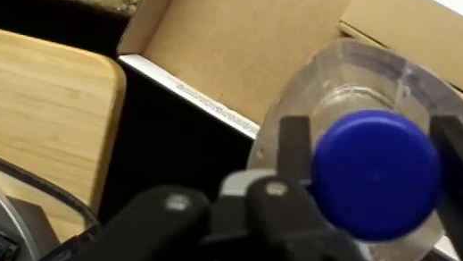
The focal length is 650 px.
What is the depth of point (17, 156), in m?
0.479
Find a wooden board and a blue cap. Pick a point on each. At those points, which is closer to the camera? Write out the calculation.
Wooden board: at (20, 93), depth ≈ 47.9 cm
Blue cap: at (376, 164), depth ≈ 14.5 cm
Compare the depths: 14.5 < 47.9
Closer: blue cap
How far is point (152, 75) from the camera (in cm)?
53.4
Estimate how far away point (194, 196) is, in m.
0.120
